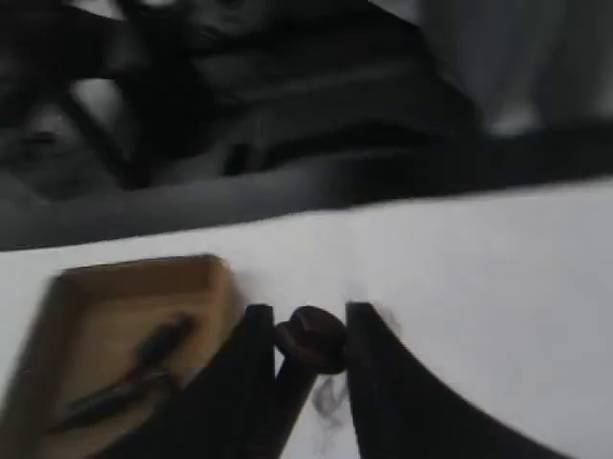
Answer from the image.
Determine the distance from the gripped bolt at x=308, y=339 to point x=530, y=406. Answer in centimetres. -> 24.9 centimetres
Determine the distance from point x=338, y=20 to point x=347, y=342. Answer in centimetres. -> 207.3 centimetres
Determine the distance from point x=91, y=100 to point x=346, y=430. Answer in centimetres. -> 171.0 centimetres
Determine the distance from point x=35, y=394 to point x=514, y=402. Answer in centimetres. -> 34.3 centimetres
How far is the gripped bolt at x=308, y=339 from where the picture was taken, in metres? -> 0.122 metres
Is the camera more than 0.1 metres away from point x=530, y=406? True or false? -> True
